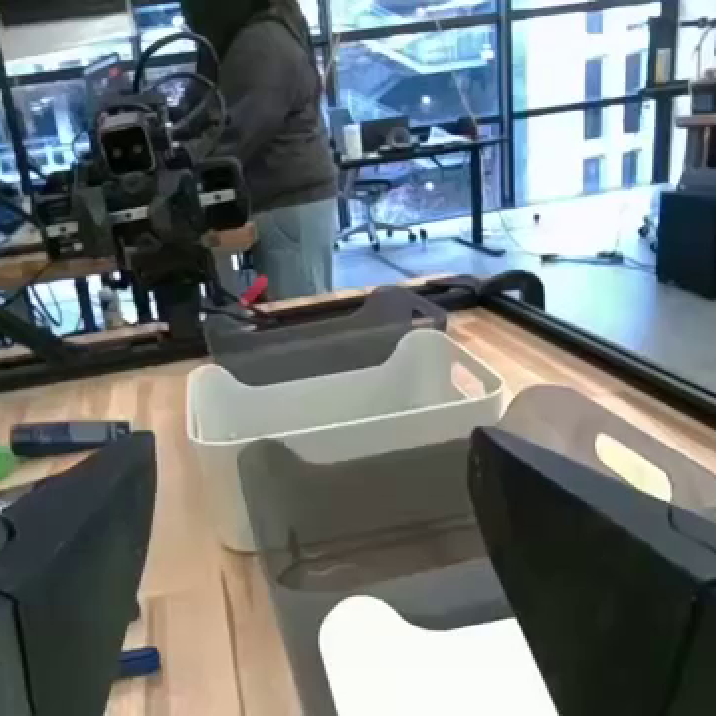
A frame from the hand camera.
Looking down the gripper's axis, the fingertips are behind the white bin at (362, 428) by 0.234 metres.
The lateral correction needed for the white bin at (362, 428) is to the right.
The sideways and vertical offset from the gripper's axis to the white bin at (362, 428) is 0.044 metres to the right and 0.112 metres down.
